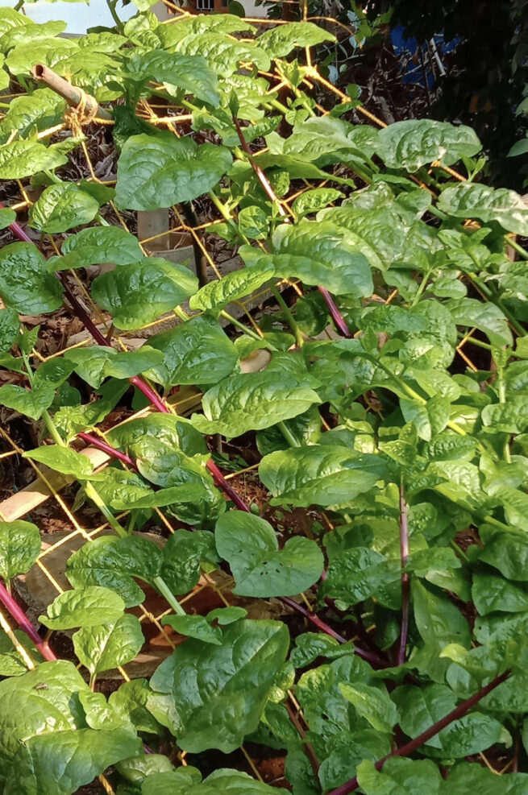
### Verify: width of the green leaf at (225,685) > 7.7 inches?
No

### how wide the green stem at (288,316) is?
About 0.3 inches

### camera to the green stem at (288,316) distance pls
About 44.6 inches

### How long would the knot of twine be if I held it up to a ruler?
About 1.7 inches

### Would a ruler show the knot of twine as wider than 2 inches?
No

